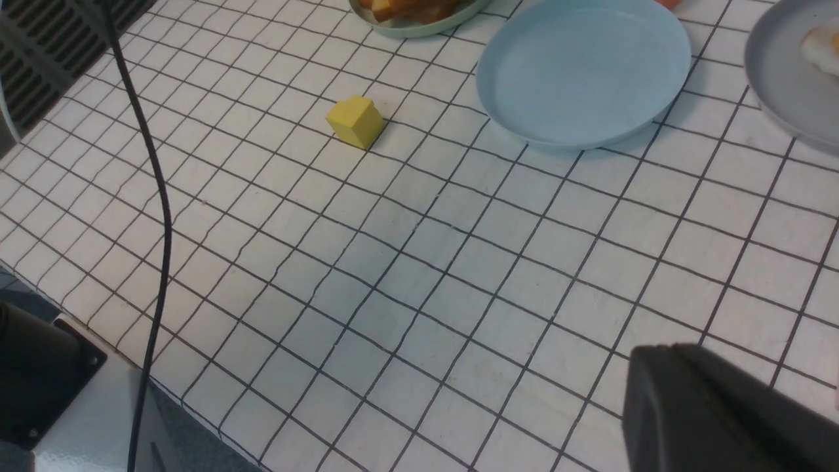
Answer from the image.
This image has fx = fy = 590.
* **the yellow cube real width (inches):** 1.9
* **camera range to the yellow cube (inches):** 22.0
